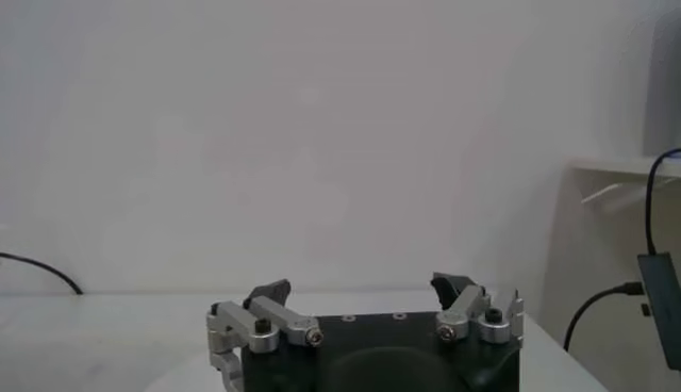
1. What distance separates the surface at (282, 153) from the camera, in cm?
55.1 cm
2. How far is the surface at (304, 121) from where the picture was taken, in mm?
540 mm
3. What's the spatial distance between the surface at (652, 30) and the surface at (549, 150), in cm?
21.4 cm
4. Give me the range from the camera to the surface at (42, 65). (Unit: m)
0.533 m
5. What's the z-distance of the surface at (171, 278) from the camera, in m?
0.599 m
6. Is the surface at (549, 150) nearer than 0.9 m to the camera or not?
yes
